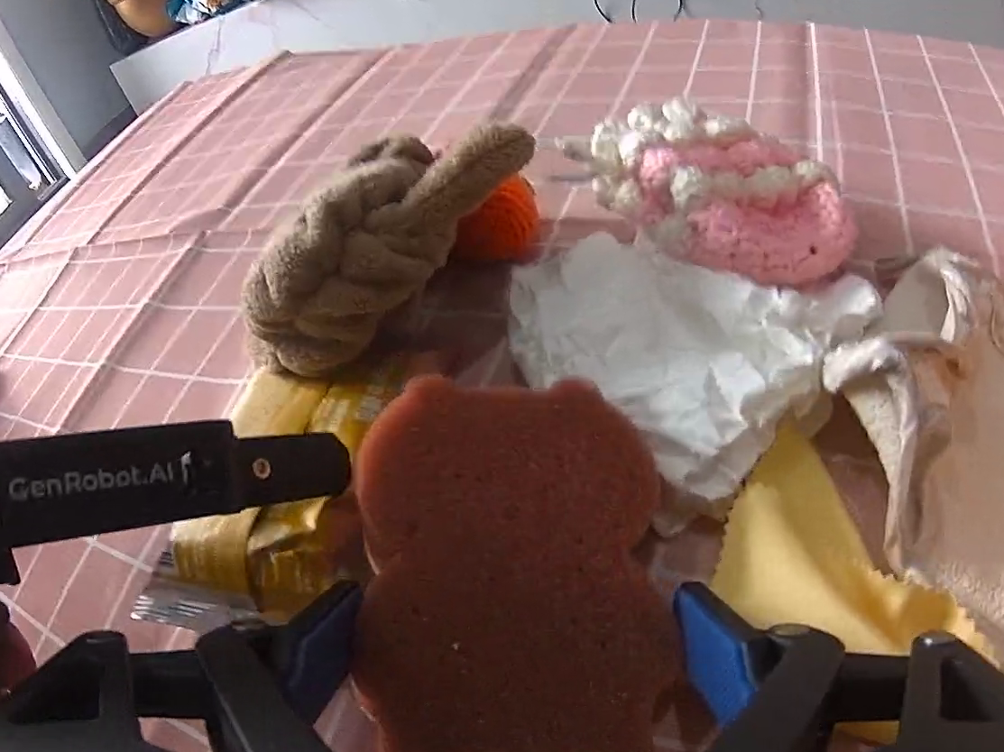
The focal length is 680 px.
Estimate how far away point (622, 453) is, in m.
0.15
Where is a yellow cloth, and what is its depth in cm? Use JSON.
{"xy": [792, 561], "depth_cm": 15.8}
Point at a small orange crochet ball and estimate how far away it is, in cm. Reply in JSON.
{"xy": [501, 227], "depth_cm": 26.8}
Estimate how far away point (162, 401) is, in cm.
30.3
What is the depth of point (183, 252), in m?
0.39
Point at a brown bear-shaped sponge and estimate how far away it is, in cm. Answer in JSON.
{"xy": [516, 630], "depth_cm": 12.9}
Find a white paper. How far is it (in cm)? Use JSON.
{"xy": [702, 358], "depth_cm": 19.8}
